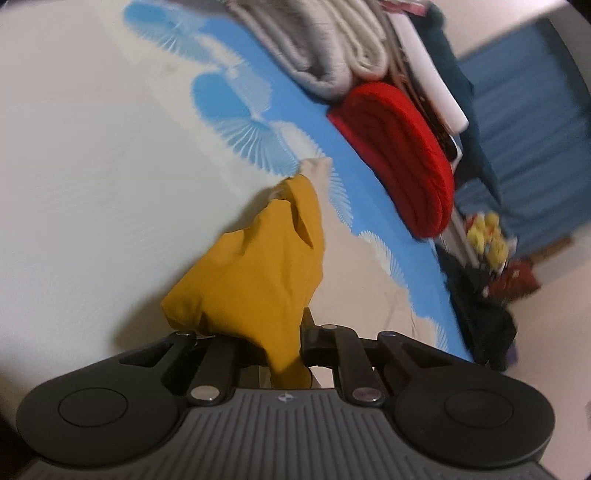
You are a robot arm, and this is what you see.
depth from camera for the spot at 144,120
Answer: Somewhere near 28.9 cm.
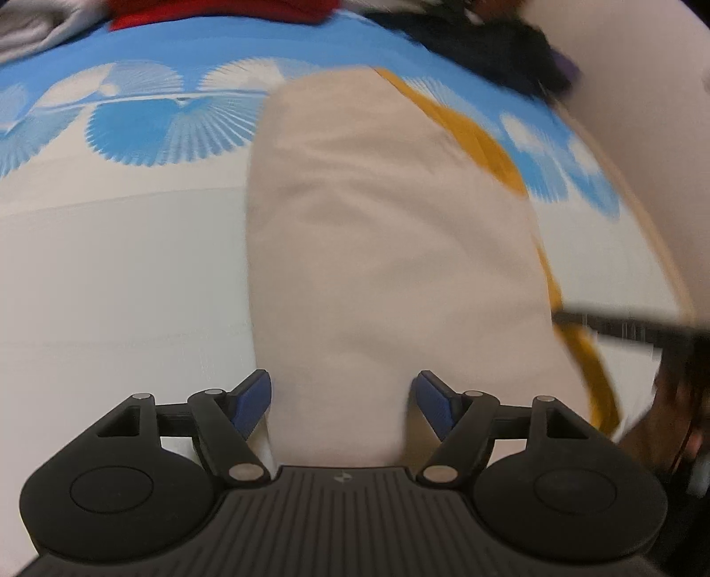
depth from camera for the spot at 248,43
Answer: Somewhere near 47.9 cm.
